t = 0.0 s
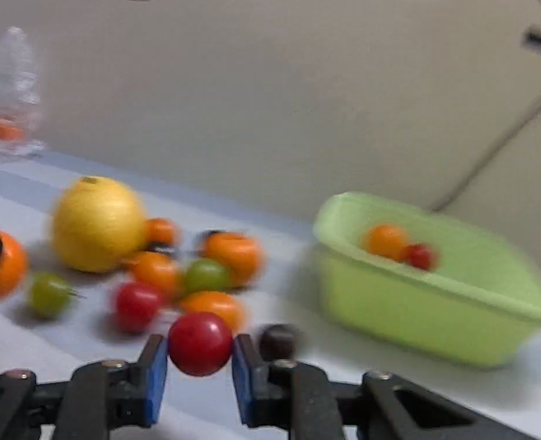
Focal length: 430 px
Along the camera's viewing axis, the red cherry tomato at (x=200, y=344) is 13 cm out.
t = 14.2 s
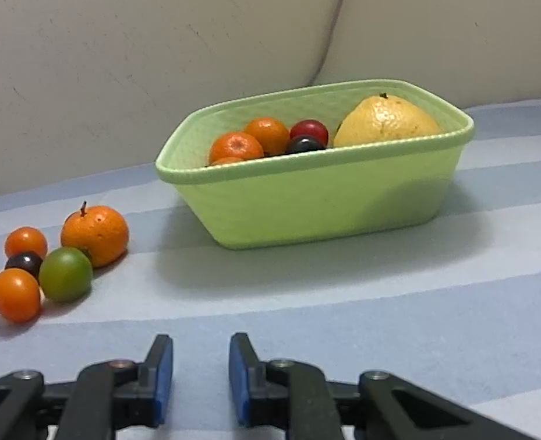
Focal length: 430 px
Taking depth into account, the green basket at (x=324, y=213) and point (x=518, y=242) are 10 cm apart.
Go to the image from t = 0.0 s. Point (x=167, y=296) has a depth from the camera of 24 cm.
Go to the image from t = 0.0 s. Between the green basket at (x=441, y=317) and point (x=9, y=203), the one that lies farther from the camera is point (x=9, y=203).
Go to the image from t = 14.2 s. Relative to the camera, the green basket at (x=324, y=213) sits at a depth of 21 cm.
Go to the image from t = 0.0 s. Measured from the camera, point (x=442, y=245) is 37 cm away.
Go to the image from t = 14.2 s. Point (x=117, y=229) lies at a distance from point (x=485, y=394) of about 20 cm.
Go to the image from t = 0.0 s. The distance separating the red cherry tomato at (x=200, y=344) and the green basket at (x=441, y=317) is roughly 16 cm.
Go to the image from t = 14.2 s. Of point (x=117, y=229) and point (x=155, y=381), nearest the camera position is point (x=155, y=381).
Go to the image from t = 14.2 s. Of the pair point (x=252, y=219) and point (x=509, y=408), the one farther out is point (x=252, y=219).
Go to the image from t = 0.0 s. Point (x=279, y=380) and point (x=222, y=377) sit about 10 cm from each other.
